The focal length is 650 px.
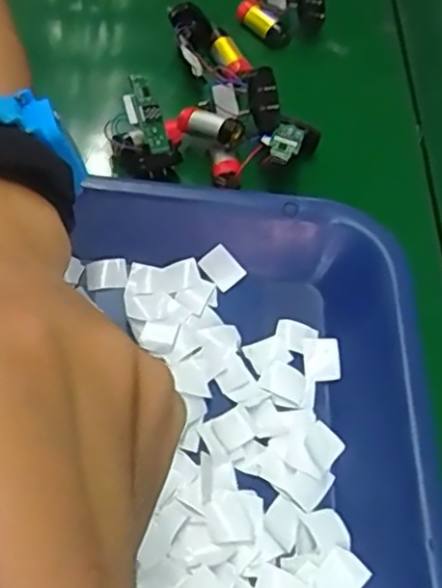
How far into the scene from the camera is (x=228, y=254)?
0.321 metres

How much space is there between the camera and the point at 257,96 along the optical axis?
34.3 cm

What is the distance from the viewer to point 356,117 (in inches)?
16.76

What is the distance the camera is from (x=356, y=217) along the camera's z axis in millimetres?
316

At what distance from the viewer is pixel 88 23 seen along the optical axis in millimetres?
503

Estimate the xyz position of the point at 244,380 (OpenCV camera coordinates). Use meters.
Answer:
(0.008, 0.038, 0.299)

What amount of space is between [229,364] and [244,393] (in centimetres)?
1.4

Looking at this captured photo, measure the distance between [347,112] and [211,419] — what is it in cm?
24.1

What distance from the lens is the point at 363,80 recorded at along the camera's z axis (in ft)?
1.387

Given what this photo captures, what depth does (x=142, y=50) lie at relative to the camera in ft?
1.677

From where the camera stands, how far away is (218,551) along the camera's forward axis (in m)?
0.258

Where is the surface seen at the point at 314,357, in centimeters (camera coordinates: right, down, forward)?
(4.0, 2.8, 30.9)

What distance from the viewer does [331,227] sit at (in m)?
0.321

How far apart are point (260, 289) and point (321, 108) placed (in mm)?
171

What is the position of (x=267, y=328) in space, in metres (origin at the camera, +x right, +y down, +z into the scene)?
(0.020, 0.015, 0.317)

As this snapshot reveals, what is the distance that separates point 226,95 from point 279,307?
12.8 cm
